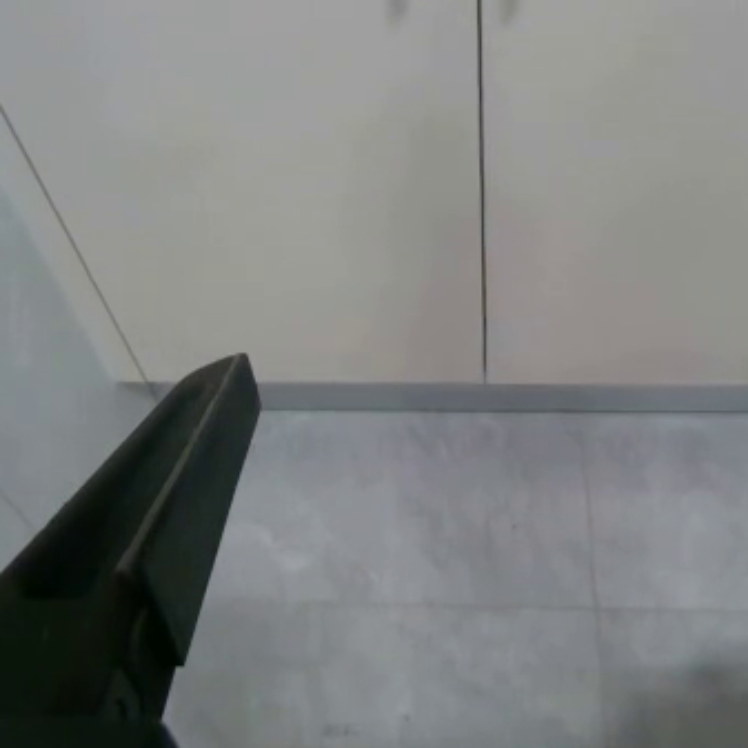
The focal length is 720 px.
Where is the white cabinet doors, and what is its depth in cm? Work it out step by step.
Location: (322, 178)
Opposite edges: (36, 189), (478, 189)
Size in the image = 478 − 36 = 442 px
Physical size ≈ 43.0 cm
Distance = focal length × physical size ÷ size in the image = 720 × 43.0 ÷ 442 = 70.0 cm
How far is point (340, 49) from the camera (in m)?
0.59
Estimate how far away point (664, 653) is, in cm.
80.1
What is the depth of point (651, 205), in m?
0.70
